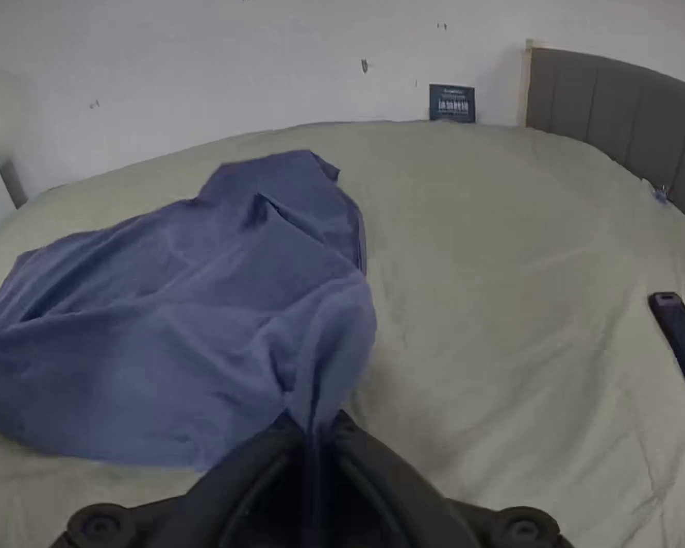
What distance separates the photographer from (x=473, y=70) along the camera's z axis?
81.1cm

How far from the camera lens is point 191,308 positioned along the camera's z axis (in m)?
0.210

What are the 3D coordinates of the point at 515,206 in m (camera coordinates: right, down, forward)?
(0.233, -0.091, 0.347)

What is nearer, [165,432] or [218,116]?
[165,432]

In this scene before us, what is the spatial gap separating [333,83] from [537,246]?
827 mm

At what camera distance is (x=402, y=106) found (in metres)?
0.887

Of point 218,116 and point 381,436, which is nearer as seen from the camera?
point 381,436

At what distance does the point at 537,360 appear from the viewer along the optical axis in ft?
0.588

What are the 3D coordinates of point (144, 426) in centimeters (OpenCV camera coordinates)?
(-12.6, 9.8, 14.2)

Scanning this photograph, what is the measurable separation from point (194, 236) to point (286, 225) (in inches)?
4.22

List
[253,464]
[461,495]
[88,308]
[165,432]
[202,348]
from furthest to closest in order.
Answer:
[88,308]
[202,348]
[165,432]
[461,495]
[253,464]

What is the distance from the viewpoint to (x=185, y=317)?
0.202 metres

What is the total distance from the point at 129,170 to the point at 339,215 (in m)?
0.837

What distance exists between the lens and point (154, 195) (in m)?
0.468

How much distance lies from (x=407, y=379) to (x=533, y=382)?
0.300ft

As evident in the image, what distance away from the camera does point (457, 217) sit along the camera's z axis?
328mm

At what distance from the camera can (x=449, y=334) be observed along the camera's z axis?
0.670ft

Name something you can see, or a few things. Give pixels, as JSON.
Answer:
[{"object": "grey headboard", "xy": [680, 145]}]
